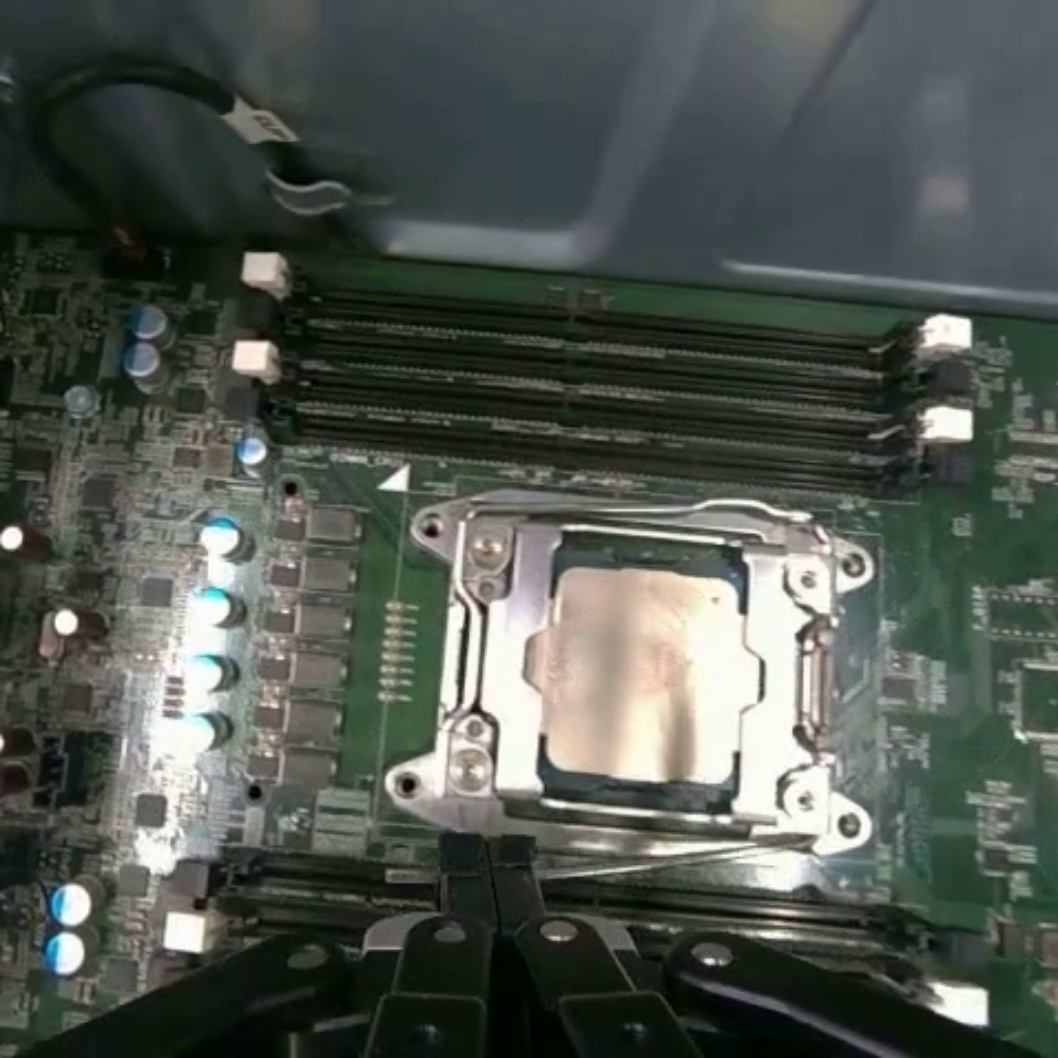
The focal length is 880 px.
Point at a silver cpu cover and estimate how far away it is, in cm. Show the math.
Pixel: (642, 676)
Opposite edges: (626, 853), (641, 506)
Apparent size = √((641 - 626)² + (853 - 506)²) = 347 px
Real size ≈ 7.4 cm
Distance from the camera = focal length × real size / apparent size = 880 × 7.4 / 347 = 18.8 cm
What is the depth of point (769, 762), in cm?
18.1
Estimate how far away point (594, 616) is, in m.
0.185
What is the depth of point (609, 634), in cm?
18.4
